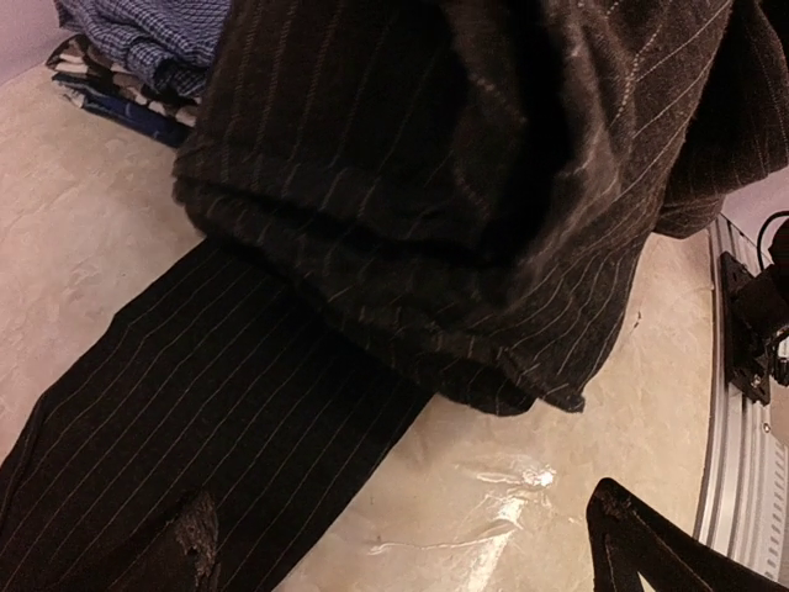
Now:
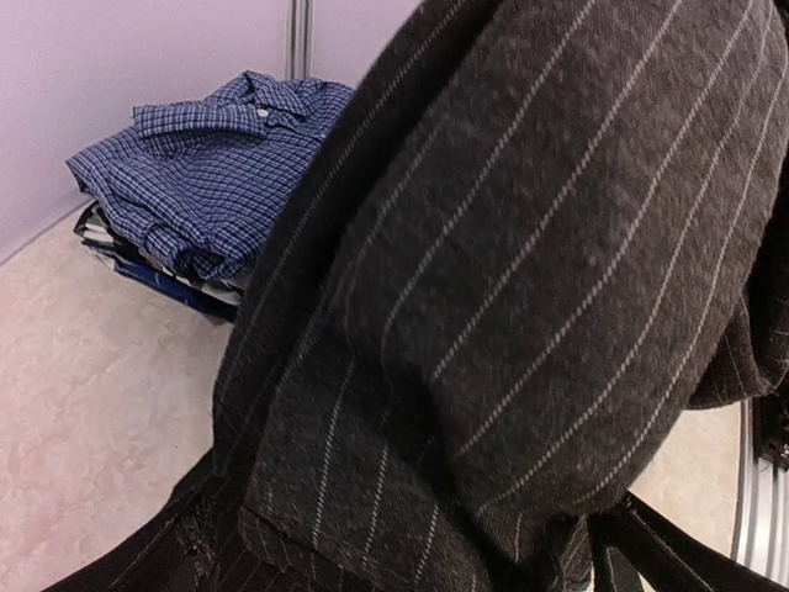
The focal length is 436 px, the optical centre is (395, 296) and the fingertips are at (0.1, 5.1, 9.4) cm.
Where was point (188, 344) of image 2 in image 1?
[150, 176]
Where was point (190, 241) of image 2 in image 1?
[176, 52]
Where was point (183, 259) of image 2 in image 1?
[163, 76]
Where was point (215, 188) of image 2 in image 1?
[208, 12]
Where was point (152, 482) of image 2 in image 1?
[90, 313]
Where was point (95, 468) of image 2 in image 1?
[29, 298]
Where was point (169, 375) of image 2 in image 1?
[125, 204]
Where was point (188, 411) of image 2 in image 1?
[141, 239]
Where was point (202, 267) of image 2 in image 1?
[183, 84]
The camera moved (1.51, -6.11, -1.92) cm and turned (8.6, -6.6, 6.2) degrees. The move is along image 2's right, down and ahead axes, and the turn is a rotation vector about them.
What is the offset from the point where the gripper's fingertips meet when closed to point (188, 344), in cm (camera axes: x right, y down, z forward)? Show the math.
In image 1: (150, 176)
Lens distortion: too large to triangulate
Depth ≈ 30.2 cm
Right of the camera ≈ -15.7 cm
Down from the camera ≈ 3.6 cm
From the fingertips = (right, down, depth) - fingertips = (-15.7, 3.6, 30.2) - (0.1, 5.1, 9.4) = (-15.8, -1.5, 20.8) cm
If I closed now, would that point be between the fingertips? no
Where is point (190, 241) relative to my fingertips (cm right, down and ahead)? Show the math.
In image 1: (176, 52)
Lens distortion: too large to triangulate
Depth ≈ 26.0 cm
Right of the camera ≈ -13.3 cm
Down from the camera ≈ -3.6 cm
From the fingertips = (right, down, depth) - fingertips = (-13.3, -3.6, 26.0) - (0.1, 5.1, 9.4) = (-13.4, -8.7, 16.6) cm
If I closed now, would that point be between the fingertips? no
